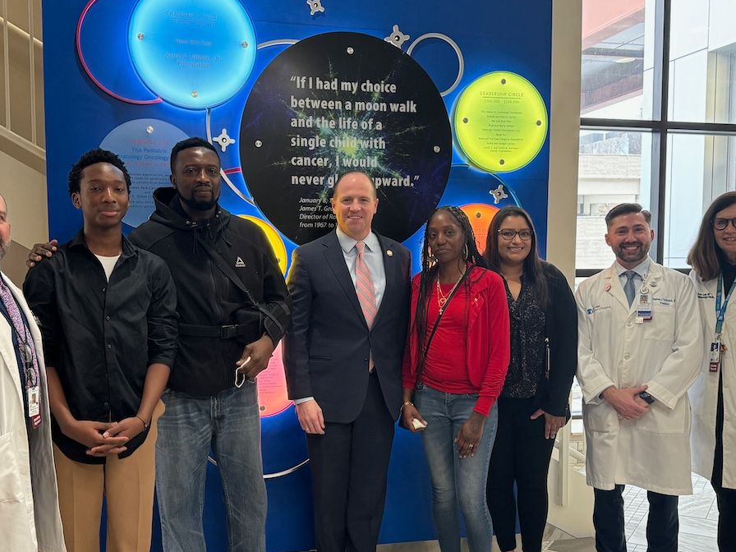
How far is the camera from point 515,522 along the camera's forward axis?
10.5 feet

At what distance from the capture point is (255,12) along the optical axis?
3232 millimetres

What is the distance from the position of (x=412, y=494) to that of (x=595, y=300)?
1.21 metres

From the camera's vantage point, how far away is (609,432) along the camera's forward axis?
10.3 ft

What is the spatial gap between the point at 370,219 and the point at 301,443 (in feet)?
3.49

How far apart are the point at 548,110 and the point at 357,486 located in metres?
1.97

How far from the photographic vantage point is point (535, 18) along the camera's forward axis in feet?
11.8

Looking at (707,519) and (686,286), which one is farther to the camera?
(707,519)

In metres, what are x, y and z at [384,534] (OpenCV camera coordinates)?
(0.07, 1.20, 3.42)

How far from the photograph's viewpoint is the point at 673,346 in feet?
10.1

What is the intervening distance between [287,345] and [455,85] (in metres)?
1.46

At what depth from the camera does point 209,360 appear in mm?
2652

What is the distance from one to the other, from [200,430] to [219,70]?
1.51m

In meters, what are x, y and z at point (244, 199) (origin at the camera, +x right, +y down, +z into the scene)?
(-0.54, -0.33, 3.23)

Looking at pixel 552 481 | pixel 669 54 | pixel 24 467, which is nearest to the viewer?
pixel 24 467

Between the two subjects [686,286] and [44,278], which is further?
[686,286]

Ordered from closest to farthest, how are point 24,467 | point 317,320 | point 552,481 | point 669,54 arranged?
1. point 24,467
2. point 317,320
3. point 552,481
4. point 669,54

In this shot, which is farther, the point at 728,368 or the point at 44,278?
the point at 728,368

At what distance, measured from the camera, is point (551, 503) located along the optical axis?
13.0 ft

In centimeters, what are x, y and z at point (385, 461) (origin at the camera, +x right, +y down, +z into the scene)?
(7, 74, 297)

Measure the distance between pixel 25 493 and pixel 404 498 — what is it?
1869 millimetres

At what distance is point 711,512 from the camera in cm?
455

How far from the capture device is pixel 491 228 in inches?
124
